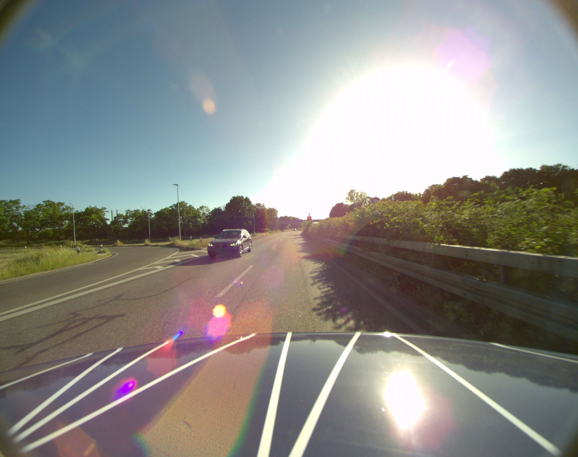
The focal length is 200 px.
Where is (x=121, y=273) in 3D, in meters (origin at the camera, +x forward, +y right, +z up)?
(8.92, -7.41, -1.86)

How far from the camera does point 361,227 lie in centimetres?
797

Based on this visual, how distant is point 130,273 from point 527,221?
12023mm

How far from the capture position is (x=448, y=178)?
58917 mm

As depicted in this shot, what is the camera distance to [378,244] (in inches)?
247

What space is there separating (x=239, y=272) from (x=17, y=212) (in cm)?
7121

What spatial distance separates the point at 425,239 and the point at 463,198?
6804 cm

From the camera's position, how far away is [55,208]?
178ft

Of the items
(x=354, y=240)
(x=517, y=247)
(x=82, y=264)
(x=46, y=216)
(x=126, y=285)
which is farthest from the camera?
(x=46, y=216)

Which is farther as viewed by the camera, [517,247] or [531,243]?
[517,247]

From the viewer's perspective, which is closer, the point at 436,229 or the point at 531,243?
the point at 531,243

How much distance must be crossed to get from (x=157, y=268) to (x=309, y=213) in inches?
2056

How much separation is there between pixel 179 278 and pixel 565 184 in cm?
10208

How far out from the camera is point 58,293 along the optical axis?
6041 mm

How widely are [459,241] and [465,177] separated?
68839 millimetres

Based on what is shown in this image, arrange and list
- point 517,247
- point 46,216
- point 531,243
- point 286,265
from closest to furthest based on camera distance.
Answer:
point 531,243, point 517,247, point 286,265, point 46,216

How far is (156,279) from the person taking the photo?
733 cm

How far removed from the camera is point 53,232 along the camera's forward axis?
5597cm

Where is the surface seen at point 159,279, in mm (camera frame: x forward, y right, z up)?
(7271, -4670, -1736)

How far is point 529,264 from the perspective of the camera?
2.92m

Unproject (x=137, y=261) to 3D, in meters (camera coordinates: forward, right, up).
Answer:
(12.94, -9.72, -1.96)

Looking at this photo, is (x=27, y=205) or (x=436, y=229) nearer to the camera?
(x=436, y=229)

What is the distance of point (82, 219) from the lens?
5275cm
